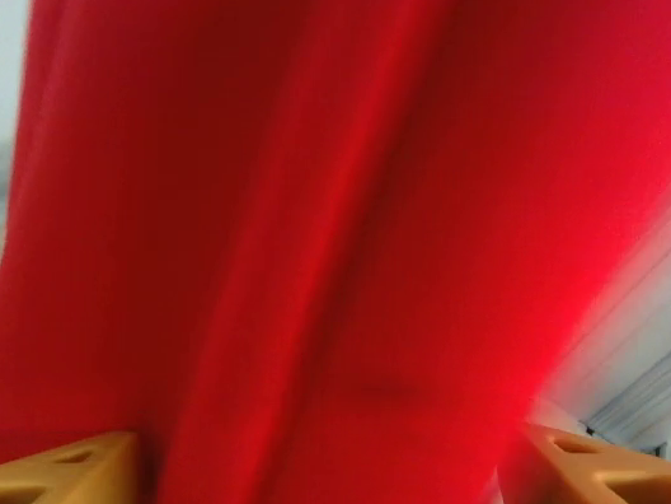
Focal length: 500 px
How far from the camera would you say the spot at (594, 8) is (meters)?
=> 0.065 meters.
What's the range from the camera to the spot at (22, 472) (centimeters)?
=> 7.2 centimeters.
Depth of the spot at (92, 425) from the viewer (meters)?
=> 0.090 meters.
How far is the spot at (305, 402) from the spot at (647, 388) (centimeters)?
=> 63.3 centimeters.
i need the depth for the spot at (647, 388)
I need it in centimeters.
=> 57.7 centimeters.
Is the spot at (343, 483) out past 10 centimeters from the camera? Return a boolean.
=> False
